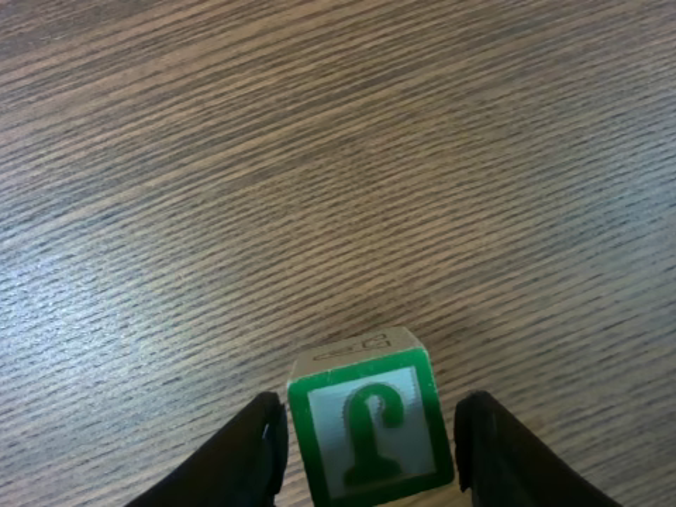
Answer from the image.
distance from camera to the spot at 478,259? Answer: Around 12.3 cm.
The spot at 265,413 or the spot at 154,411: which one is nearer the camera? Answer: The spot at 265,413.
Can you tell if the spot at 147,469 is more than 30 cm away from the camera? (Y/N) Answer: N
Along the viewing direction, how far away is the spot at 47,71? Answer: About 12.6 cm from the camera.
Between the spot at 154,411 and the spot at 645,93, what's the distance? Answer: About 16.2 cm, straight-line.
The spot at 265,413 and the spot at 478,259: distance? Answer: Approximately 7.0 cm.
